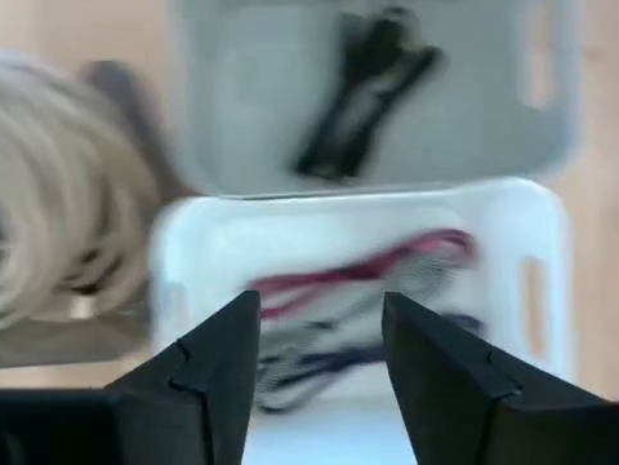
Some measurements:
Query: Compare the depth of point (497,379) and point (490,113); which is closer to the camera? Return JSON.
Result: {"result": "point (497,379)"}
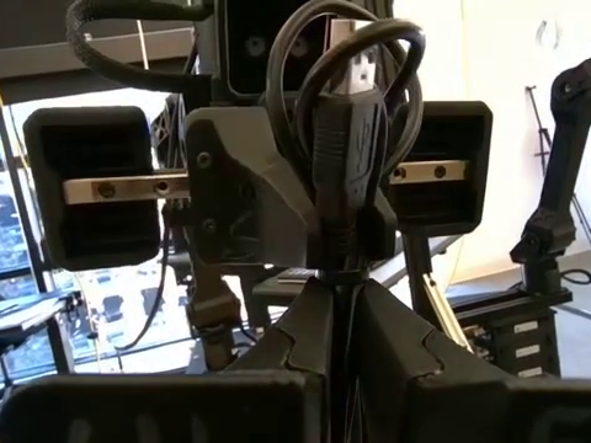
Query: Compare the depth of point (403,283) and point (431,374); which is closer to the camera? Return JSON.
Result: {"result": "point (431,374)"}
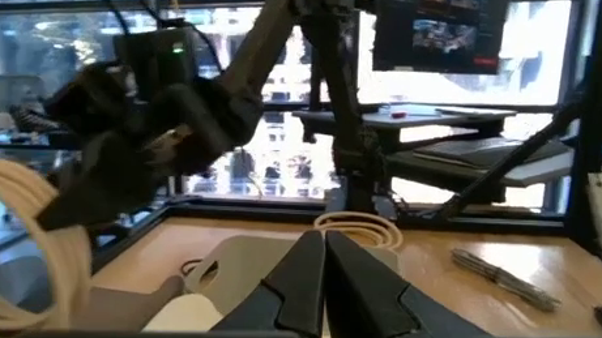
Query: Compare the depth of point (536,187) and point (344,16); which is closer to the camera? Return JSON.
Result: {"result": "point (344,16)"}
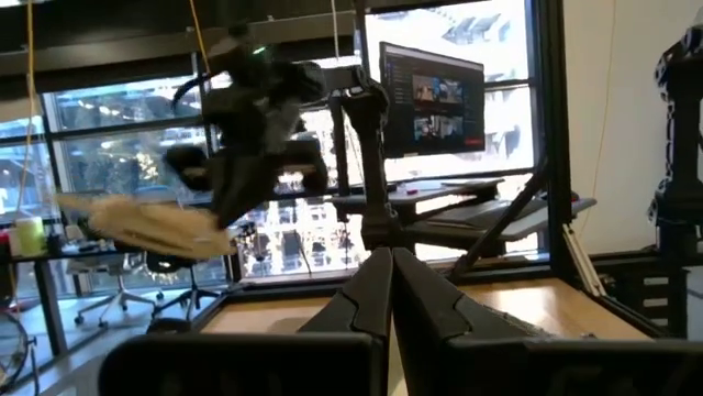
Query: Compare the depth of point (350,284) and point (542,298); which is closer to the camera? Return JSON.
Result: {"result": "point (350,284)"}
